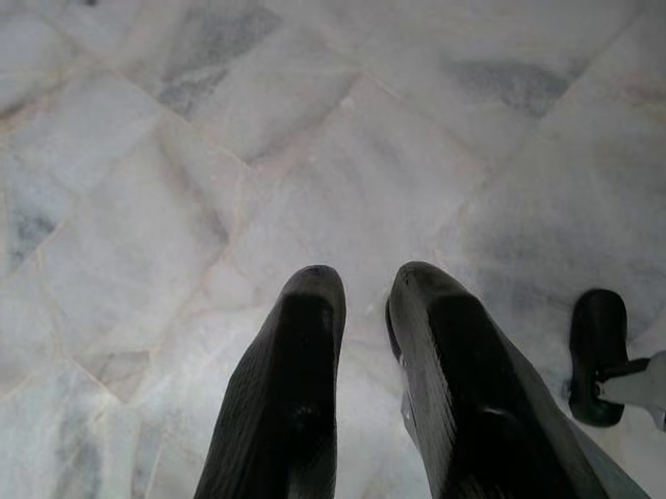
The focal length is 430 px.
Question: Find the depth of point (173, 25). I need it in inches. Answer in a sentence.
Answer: In camera coordinates, point (173, 25) has a depth of 32.2 in.

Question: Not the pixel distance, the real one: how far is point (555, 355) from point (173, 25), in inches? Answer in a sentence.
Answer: The direct distance between point (555, 355) and point (173, 25) works out to 35.7 in.

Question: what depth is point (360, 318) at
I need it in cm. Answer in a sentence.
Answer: The camera is separated from point (360, 318) by 69.9 cm.

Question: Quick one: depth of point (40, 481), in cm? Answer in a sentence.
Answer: In this image, the depth of point (40, 481) is roughly 75.7 cm.

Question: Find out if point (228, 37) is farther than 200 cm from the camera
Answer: no

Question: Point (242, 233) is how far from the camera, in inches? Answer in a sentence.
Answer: The estimated depth of point (242, 233) from the camera is 29.2 in.

